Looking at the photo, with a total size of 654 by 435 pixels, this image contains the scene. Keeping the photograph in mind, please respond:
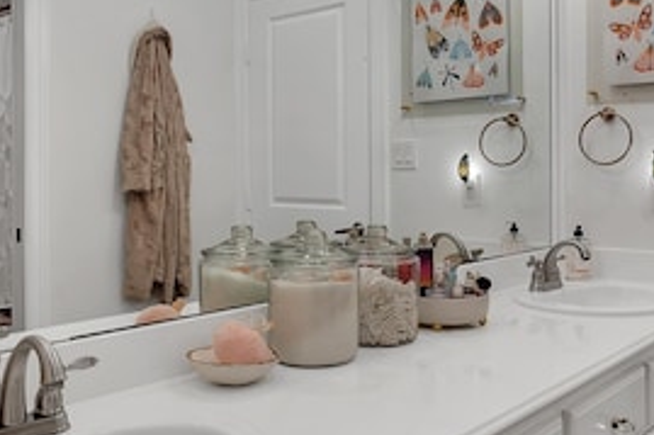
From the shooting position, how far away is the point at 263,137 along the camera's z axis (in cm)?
160

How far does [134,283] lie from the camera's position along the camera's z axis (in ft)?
4.57

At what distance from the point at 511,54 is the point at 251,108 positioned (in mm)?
1124

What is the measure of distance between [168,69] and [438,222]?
3.25 feet

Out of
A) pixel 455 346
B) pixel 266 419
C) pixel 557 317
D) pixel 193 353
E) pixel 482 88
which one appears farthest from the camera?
pixel 482 88

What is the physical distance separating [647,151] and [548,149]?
11.7 inches

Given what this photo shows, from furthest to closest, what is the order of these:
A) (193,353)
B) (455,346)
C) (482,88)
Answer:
(482,88) > (455,346) > (193,353)

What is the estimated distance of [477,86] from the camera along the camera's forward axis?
2.30 m

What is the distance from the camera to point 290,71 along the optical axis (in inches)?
65.8

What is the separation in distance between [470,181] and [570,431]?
40.2 inches

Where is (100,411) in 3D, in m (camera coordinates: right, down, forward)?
(-0.34, 0.29, 1.21)

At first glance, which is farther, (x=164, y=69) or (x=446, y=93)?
(x=446, y=93)

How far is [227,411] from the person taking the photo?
1214mm

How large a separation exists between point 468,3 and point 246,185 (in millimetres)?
1062

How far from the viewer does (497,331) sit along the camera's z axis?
1779mm

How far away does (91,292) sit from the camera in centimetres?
133

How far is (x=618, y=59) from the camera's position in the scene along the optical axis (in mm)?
2355

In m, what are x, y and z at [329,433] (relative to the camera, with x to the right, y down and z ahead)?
(0.00, 0.30, 1.11)

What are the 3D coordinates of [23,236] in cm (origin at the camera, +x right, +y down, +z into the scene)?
(-48, 3, 123)

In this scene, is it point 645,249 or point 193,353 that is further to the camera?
point 645,249

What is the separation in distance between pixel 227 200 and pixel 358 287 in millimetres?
323

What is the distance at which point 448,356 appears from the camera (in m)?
1.56

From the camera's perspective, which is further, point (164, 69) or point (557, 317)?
point (557, 317)
